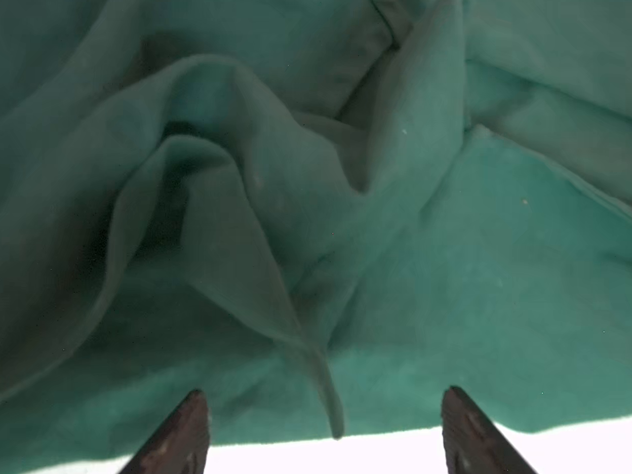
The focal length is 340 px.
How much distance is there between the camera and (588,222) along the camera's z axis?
0.159 meters

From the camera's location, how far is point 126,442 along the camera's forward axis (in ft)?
0.438

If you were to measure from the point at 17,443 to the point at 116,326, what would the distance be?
0.045 m

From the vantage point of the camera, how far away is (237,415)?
0.140 metres

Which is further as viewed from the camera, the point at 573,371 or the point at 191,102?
the point at 573,371

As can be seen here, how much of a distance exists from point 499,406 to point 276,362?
9.9 cm

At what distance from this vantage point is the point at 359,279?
0.142 metres

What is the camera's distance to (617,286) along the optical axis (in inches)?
6.54

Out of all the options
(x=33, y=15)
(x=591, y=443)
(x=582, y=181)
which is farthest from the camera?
(x=591, y=443)

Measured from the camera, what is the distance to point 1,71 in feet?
0.386

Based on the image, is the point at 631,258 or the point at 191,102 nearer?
the point at 191,102

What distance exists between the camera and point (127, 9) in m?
0.117

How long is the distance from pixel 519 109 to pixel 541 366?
112 mm

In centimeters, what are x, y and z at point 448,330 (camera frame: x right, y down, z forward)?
(5.7, 3.7, 14.7)

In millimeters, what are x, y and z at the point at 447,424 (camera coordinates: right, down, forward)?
(36, 47, 94)

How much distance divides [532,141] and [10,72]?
0.216m

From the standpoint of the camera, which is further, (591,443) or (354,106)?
(591,443)

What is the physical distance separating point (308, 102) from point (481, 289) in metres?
0.107

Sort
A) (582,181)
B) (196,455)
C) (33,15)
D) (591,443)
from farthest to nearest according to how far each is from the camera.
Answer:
(591,443)
(582,181)
(33,15)
(196,455)

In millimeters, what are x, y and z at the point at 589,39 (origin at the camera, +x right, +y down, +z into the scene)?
(139, -94, 166)

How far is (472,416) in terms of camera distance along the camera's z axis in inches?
3.25

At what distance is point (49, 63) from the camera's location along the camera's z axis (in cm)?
11.9

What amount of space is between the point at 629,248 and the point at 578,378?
0.065 m
